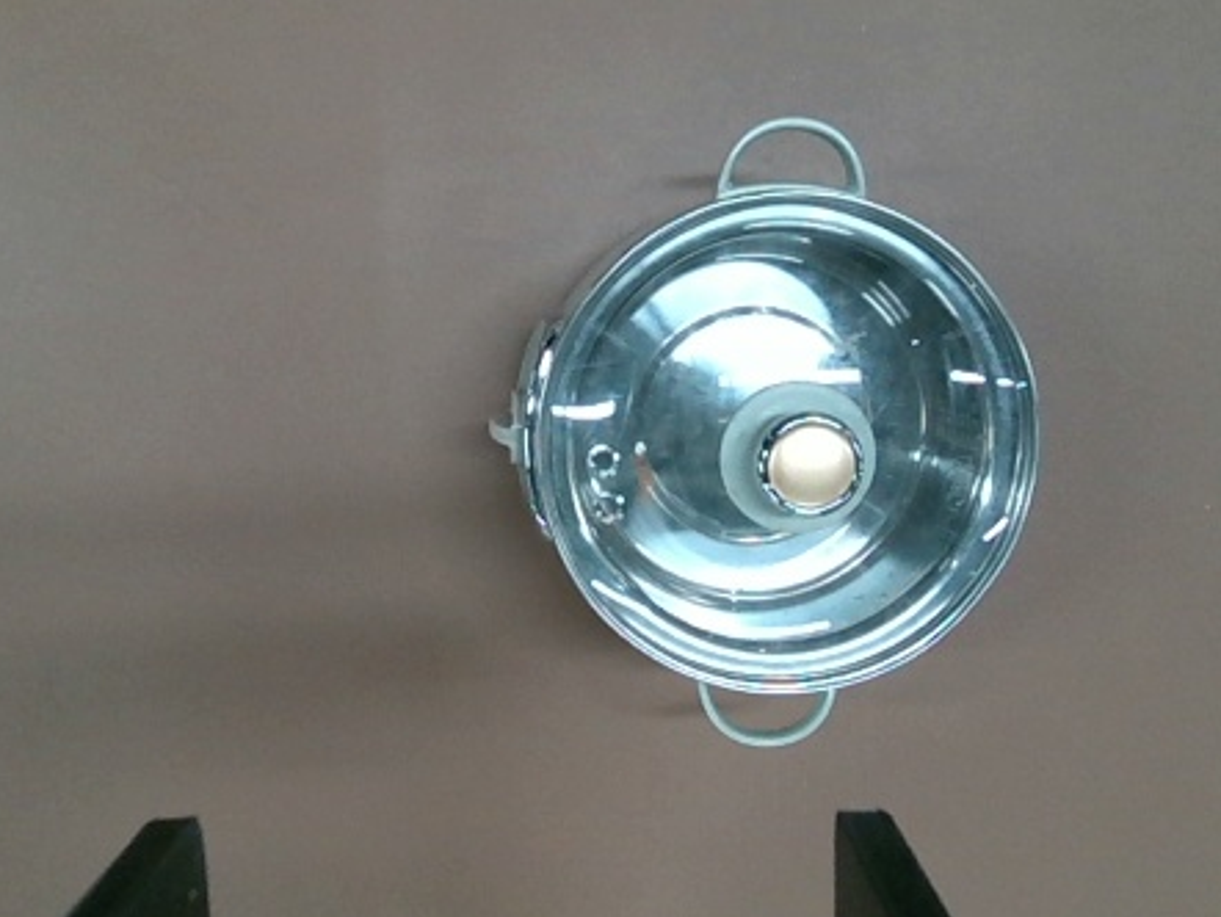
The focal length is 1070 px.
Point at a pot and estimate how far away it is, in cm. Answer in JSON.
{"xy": [772, 432], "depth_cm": 46.4}
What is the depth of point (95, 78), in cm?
60.2
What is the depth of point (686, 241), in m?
0.519
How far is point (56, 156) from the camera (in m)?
0.608
